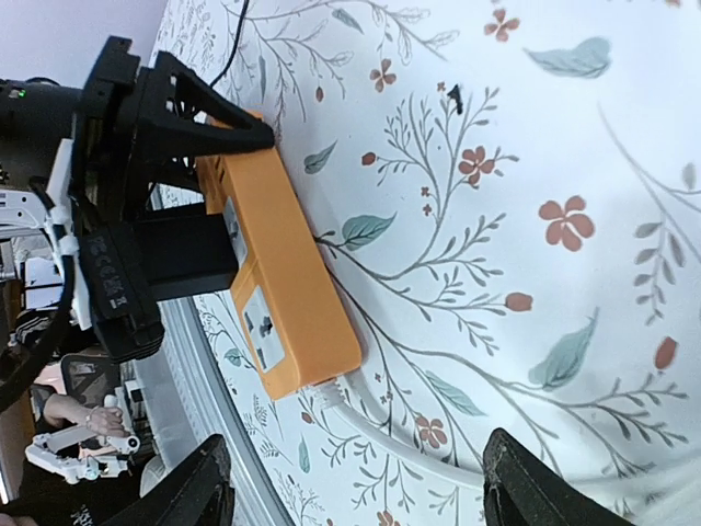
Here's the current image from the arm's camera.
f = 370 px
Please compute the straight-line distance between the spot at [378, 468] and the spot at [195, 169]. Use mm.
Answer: 200 mm.
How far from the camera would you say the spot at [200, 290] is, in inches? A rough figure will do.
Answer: 7 in.
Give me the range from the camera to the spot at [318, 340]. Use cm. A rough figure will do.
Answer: 15 cm.
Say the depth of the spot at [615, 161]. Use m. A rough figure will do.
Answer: 0.08 m.
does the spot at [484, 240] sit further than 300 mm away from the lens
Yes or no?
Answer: No.
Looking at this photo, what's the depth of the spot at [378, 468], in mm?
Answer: 164 mm.
